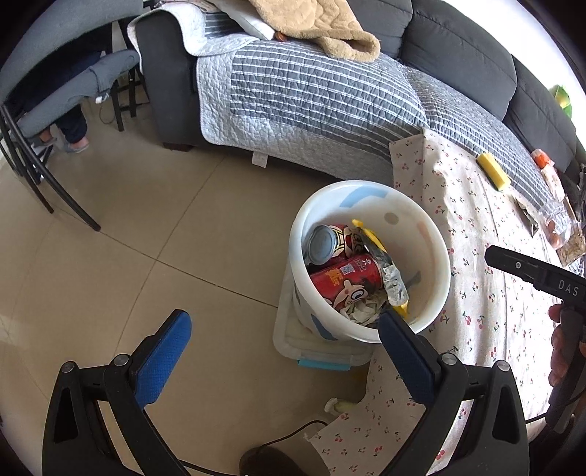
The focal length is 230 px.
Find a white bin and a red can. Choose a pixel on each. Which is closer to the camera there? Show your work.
White bin: at (412, 238), depth ≈ 26.1 cm
Red can: at (355, 278), depth ≈ 23.2 cm
Comparison: 23.2 < 26.1
Closer: red can
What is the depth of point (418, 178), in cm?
34.7
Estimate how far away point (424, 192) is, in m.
0.292
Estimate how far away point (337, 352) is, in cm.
32.0
